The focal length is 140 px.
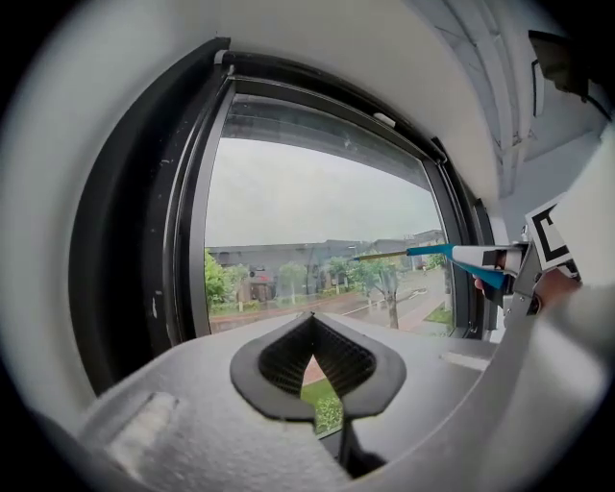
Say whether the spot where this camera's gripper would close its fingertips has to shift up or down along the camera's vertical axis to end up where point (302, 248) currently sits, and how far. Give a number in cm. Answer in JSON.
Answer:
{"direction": "up", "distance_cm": 4.3}

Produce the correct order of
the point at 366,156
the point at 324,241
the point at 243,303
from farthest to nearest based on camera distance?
the point at 366,156, the point at 324,241, the point at 243,303

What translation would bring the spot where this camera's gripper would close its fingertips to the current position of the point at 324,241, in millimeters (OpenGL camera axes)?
(20, 54, -151)

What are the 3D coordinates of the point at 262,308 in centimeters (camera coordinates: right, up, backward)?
(-6.7, -9.7, -19.4)

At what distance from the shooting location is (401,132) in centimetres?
32.6

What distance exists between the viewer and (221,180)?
204mm

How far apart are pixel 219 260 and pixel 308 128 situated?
1.147ft

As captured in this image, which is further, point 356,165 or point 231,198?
point 356,165

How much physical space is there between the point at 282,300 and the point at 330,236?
0.139 metres

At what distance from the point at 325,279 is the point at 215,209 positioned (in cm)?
21.0

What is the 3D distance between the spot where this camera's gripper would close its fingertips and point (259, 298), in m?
0.120

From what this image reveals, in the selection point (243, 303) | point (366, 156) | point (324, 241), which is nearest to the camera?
point (243, 303)

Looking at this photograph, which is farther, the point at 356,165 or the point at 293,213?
the point at 356,165

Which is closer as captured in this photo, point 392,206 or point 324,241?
point 324,241

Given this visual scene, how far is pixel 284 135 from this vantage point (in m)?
0.272

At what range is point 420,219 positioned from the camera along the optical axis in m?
0.422

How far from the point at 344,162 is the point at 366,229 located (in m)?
0.172

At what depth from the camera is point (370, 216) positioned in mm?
324

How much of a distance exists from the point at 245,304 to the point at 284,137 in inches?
12.85

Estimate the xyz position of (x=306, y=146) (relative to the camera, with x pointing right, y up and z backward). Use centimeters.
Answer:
(-0.6, 21.3, -28.9)

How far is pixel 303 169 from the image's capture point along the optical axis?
0.275 metres

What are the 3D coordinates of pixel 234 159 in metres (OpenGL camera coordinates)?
(-0.131, 0.148, -0.221)

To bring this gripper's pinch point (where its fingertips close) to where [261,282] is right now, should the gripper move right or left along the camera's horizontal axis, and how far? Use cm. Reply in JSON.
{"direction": "left", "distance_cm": 7.6}

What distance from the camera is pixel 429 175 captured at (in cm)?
50.4

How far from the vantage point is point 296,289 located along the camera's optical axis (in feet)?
0.718

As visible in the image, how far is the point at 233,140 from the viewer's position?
0.224 metres

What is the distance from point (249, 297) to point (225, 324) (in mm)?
54
